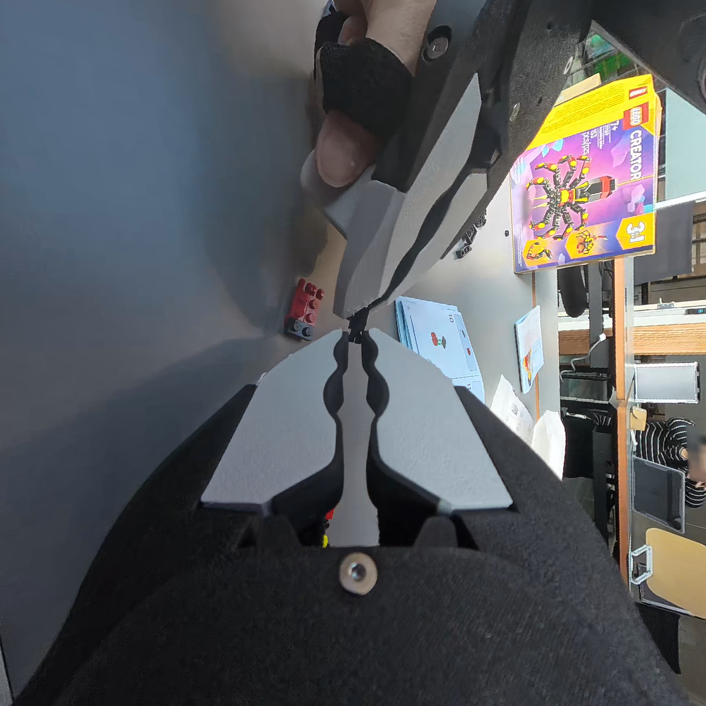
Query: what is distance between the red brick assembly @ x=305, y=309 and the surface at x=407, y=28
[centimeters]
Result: Roughly 11.4 centimeters.
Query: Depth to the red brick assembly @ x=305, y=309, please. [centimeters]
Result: Roughly 16.9 centimeters.
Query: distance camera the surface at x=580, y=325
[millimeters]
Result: Roughly 2684 millimeters.
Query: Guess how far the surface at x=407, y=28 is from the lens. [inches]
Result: Roughly 4.1 inches.
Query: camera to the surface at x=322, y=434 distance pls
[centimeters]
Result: Roughly 7.8 centimeters.
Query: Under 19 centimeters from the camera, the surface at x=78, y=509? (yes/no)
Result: Yes.
